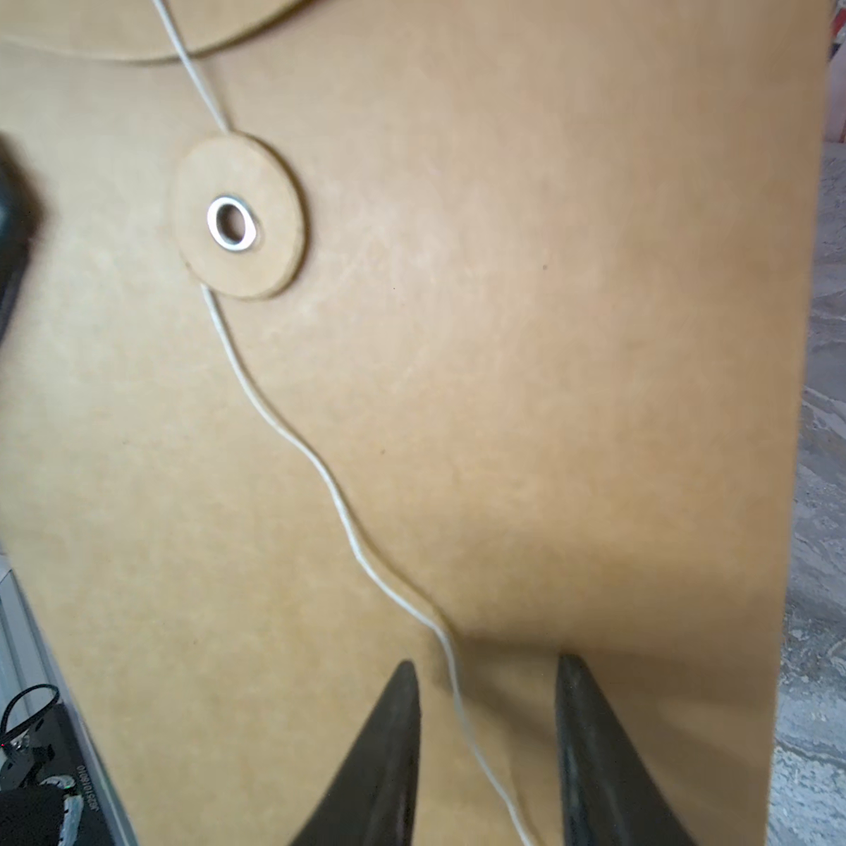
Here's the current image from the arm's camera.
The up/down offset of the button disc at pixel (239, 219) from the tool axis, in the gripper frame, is 8.0 centimeters up.
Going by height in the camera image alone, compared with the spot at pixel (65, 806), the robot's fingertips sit higher.
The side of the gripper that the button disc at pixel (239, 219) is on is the left.
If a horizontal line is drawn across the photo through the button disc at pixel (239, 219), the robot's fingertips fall below it.
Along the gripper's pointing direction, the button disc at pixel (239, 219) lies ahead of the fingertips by 2.2 centimeters.
